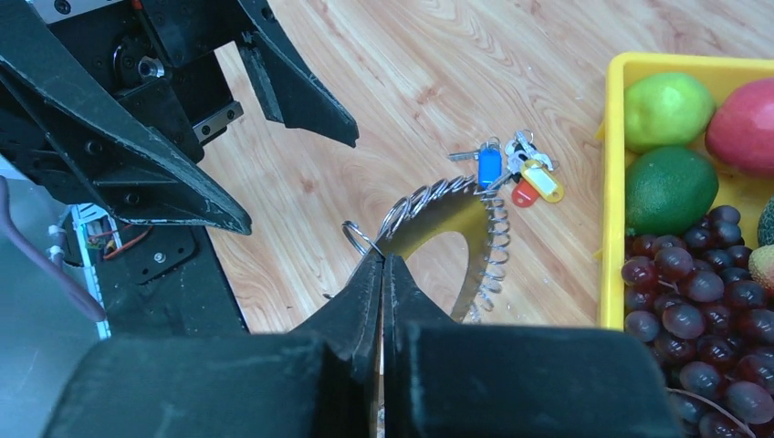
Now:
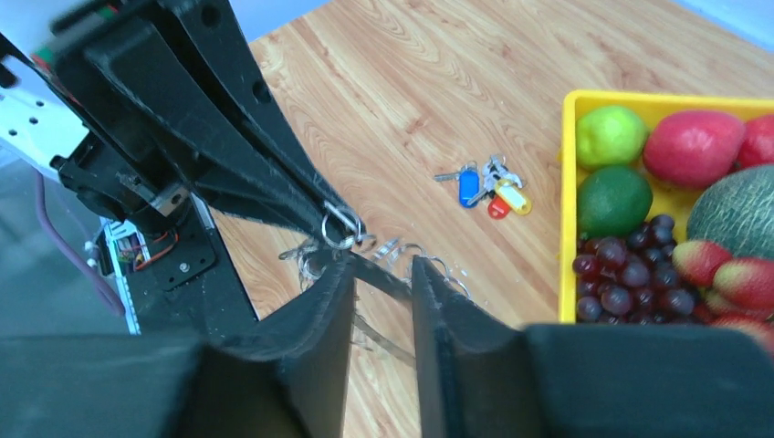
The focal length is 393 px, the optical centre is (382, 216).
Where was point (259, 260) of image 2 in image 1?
[246, 250]
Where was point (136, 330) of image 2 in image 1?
[105, 330]
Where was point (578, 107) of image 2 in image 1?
[627, 73]
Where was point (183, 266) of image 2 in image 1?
[158, 256]
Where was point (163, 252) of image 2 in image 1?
[137, 239]
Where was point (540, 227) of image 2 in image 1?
[574, 218]
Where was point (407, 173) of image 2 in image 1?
[417, 151]
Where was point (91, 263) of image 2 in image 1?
[55, 251]
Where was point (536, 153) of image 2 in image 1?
[569, 129]
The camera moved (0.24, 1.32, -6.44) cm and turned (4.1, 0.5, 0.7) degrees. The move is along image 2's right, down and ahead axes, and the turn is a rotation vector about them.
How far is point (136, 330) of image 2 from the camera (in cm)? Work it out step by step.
Same point in image 1: (105, 330)
Lens distortion: small
Without the rotation = (105, 330) rotated by (-4.1, -0.5, -0.7) degrees = (95, 366)
Parallax in x = 95 − 136 = -41 px
Pixels from centre = 95 − 382 = -287 px
Depth = (focal length × move right − pixels from centre × move ahead) / parallax = (393 × 0.24 − (-287) × (-6.44)) / (-41) = (94.32 − 1848.28) / (-41) = -1753.96 / (-41) = 42.8 cm
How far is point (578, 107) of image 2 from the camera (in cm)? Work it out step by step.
Same point in image 1: (627, 73)
Lens distortion: small
Without the rotation = (627, 73) rotated by (-4.1, -0.5, -0.7) degrees = (615, 102)
Parallax in x = 615 − 578 = 37 px
Pixels from centre = 615 − 382 = 233 px
Depth = (focal length × move right − pixels from centre × move ahead) / parallax = (393 × 0.24 − 233 × (-6.44)) / 37 = (94.32 − (-1500.52)) / 37 = 1594.84 / 37 = 43.1 cm
